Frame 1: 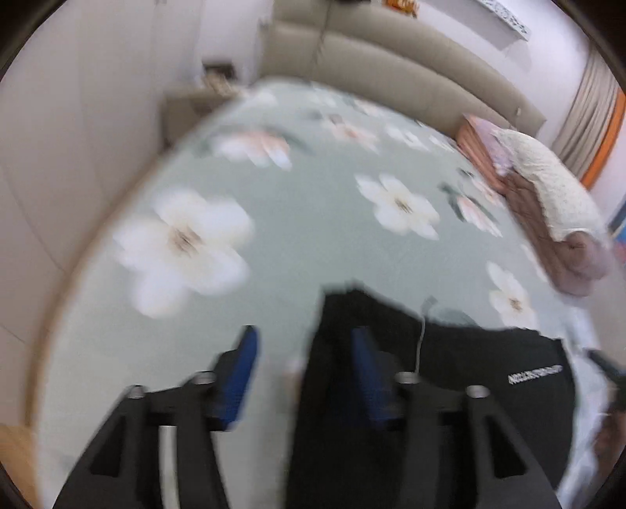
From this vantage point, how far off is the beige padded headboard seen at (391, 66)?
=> 92.3 centimetres.
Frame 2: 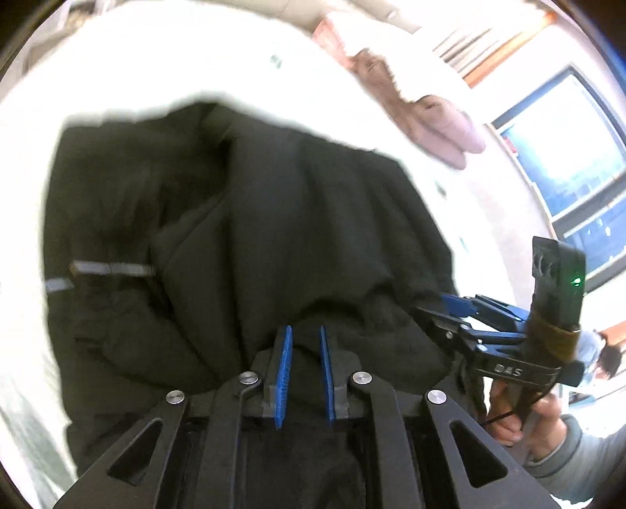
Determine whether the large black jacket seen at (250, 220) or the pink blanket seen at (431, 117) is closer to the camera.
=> The large black jacket.
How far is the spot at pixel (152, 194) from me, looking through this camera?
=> 14.2 centimetres.
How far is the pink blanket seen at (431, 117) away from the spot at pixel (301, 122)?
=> 59.3 centimetres.
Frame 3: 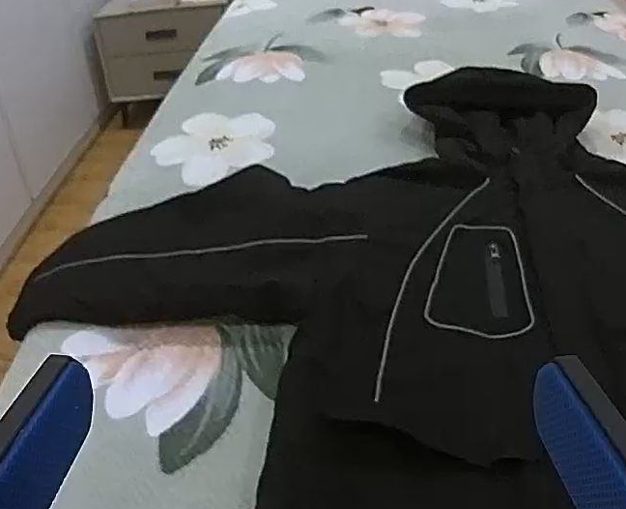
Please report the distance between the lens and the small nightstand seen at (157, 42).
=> 188.5 centimetres.
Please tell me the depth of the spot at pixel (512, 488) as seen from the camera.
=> 41.8 centimetres.
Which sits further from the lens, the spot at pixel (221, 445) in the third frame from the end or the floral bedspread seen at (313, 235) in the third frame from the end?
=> The floral bedspread seen at (313, 235) in the third frame from the end.
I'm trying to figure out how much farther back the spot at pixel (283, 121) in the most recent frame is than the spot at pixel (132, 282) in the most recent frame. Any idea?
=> 30.9 centimetres.
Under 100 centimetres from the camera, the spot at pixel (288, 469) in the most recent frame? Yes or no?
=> Yes.
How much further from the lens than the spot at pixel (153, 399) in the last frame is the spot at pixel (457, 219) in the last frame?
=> 13.3 centimetres.
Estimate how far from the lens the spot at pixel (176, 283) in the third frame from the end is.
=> 26.4 centimetres.
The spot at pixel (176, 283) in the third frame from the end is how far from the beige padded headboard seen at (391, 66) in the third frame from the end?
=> 142.6 centimetres.
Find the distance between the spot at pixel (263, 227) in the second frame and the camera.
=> 14.4 centimetres.
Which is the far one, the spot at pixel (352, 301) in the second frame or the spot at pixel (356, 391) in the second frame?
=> The spot at pixel (352, 301) in the second frame.
